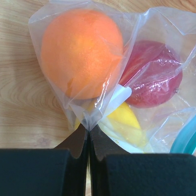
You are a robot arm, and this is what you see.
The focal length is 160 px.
fingertips to the orange fruit near [81, 51] along approach axis:
1.0 in
end effector lateral offset to the orange fruit near [81, 51]:
left 0.2 in
